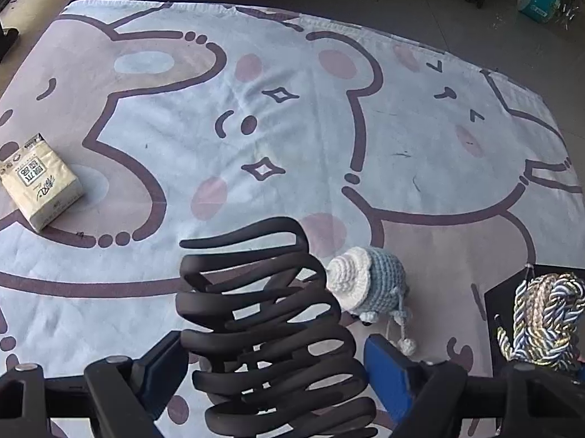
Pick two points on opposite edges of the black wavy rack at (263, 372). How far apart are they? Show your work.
Physical span ≈ 4.6 cm
Edge pixels: (208, 360), (339, 323)
Span in the image = √((339 − 208)² + (360 − 323)²) = 136 px
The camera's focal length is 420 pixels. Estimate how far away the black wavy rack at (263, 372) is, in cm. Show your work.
Depth = focal length × physical span / span in the image = 420 × 4.6 / 136 = 14.2 cm
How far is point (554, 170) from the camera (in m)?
0.454
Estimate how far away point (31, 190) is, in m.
0.291
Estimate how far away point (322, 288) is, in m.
0.144
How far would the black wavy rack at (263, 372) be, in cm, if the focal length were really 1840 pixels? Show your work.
Depth = focal length × physical span / span in the image = 1840 × 4.6 / 136 = 62.2 cm
